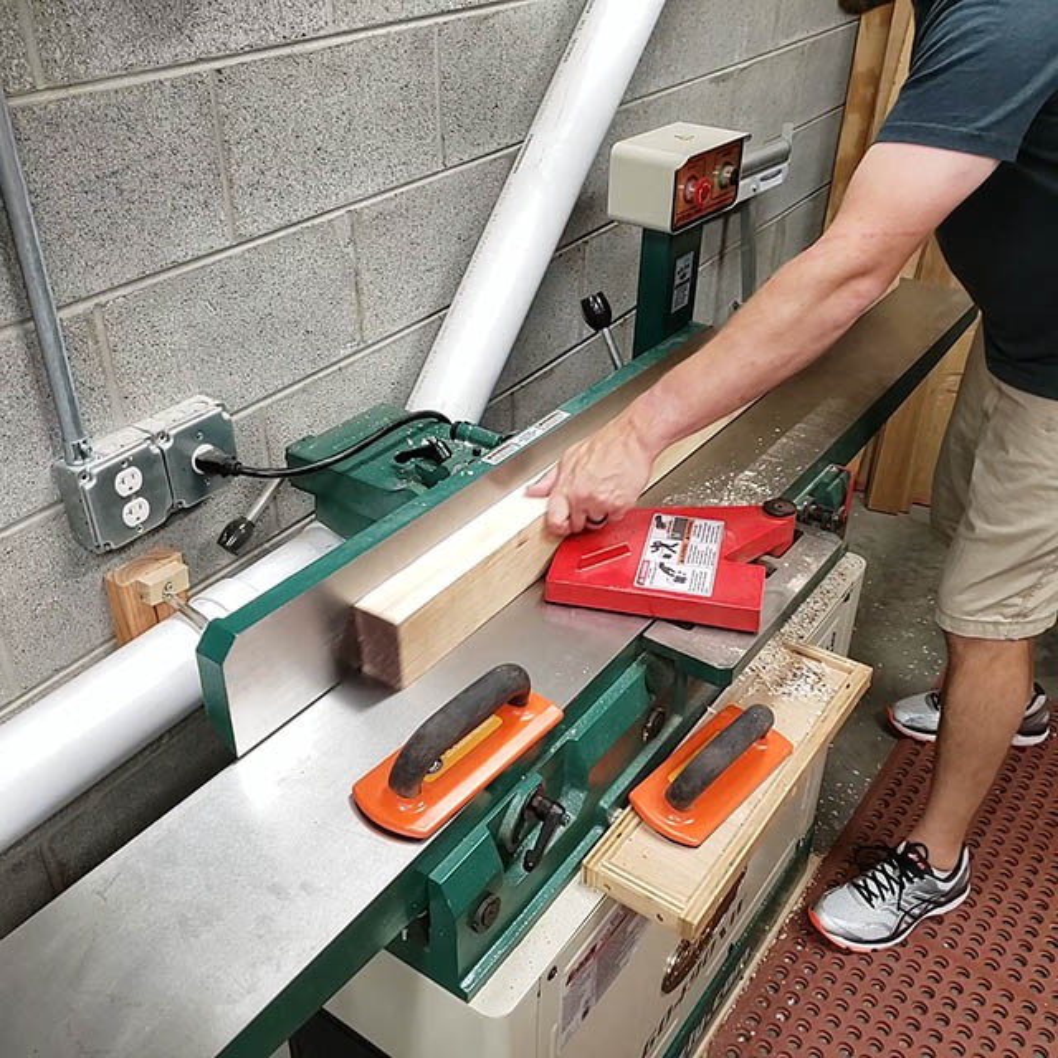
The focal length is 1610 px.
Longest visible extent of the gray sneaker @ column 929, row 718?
I'd guess 29.5 centimeters.

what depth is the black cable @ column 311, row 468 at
196.8 centimeters, roughly.

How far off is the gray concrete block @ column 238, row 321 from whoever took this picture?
It's about 194.8 centimeters away.

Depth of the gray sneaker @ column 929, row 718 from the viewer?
It's 297.3 centimeters away.

